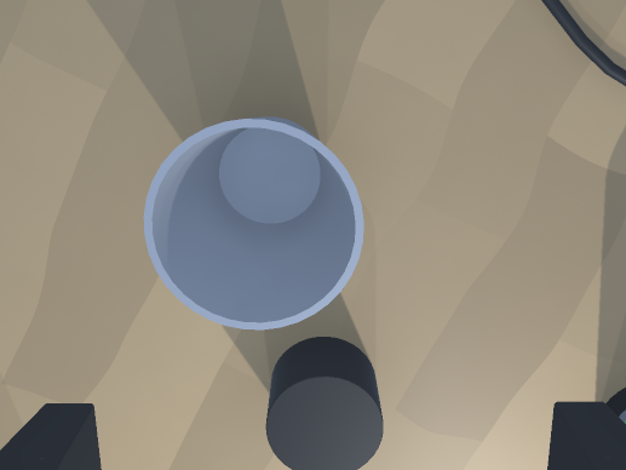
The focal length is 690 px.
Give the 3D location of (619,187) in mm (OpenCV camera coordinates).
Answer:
(150, -23, 338)

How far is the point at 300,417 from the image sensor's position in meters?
0.328

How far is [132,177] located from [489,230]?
0.587 feet

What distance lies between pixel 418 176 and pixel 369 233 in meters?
0.037

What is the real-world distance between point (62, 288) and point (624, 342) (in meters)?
0.295

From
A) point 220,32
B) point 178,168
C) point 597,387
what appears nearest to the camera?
point 178,168

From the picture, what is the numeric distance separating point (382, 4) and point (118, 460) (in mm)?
280

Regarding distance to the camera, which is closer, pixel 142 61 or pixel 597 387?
pixel 142 61

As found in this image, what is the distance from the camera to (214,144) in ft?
0.953

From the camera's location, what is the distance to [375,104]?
32.7 centimetres

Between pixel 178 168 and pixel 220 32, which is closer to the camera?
pixel 178 168

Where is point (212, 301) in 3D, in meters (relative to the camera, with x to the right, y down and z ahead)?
(-0.038, 0.025, 0.262)

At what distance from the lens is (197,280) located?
0.876 ft

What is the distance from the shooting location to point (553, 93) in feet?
1.067

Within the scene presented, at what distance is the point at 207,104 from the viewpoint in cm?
32.7

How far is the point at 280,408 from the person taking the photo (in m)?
0.327

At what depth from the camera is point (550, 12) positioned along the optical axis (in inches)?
12.38
